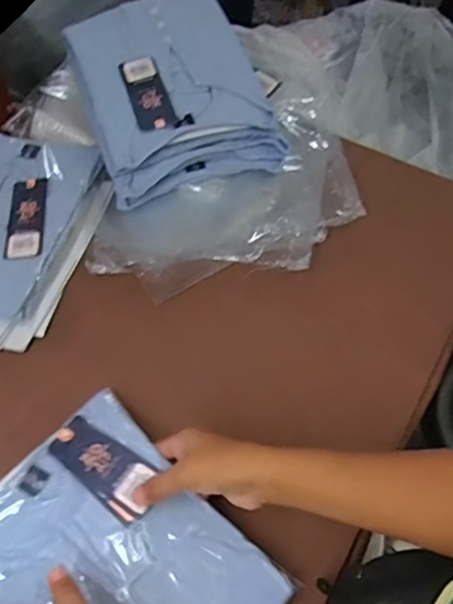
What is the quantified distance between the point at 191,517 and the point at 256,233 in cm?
33.6

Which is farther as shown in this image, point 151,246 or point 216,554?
point 151,246

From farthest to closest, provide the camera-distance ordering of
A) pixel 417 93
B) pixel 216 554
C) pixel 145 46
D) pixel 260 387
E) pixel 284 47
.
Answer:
1. pixel 284 47
2. pixel 417 93
3. pixel 145 46
4. pixel 260 387
5. pixel 216 554

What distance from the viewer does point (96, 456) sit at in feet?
1.611

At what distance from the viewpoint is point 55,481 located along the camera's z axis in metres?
0.483

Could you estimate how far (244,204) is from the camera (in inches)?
26.51

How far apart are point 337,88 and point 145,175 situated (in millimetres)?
353

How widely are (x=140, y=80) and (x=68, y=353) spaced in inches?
13.91

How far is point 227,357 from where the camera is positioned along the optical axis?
0.608m

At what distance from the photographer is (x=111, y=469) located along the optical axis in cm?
48.1

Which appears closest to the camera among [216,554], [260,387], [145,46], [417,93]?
[216,554]

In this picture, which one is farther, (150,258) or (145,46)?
(145,46)

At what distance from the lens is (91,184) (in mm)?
674

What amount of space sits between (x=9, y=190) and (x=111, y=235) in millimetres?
145

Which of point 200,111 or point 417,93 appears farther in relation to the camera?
point 417,93

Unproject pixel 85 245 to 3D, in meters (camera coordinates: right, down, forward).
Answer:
(-0.170, -0.068, 0.641)

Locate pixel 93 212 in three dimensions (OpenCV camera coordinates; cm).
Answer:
(-16.5, -11.1, 66.0)

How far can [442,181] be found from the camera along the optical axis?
2.226 feet

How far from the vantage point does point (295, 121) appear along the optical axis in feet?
2.359

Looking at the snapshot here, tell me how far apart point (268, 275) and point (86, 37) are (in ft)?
1.327

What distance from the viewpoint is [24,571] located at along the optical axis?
448mm

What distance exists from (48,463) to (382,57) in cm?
72.2

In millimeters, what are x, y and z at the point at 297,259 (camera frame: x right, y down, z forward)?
(82, -49, 617)
